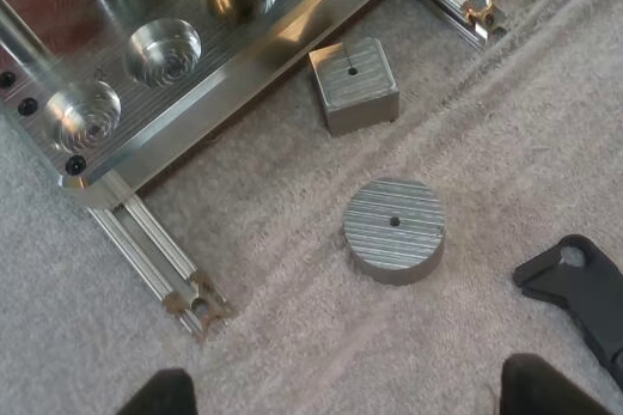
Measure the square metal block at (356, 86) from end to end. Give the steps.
True size ~ 4.6 cm
Edges: (345, 44), (367, 126)
Size in pixels = sqrt((367 - 345)**2 + (126 - 44)**2) = 85 px
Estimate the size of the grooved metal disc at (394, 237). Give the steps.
True size ~ 5.2 cm
Edges: (394, 179), (394, 284)
Size in pixels = 284 - 179 = 105 px
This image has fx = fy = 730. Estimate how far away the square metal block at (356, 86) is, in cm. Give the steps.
Distance = focal length * true size / size in pixels = 730 * 4.6 / 85 = 39.5 cm
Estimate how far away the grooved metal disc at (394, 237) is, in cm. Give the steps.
Distance = focal length * true size / size in pixels = 730 * 5.2 / 105 = 36.2 cm
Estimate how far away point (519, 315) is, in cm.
35.9
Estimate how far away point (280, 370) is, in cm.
36.5
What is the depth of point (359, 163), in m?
0.401
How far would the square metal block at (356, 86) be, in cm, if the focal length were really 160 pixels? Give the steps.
Distance = focal length * true size / size in pixels = 160 * 4.6 / 85 = 8.7 cm
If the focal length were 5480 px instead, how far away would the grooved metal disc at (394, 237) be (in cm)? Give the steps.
Distance = focal length * true size / size in pixels = 5480 * 5.2 / 105 = 271.4 cm
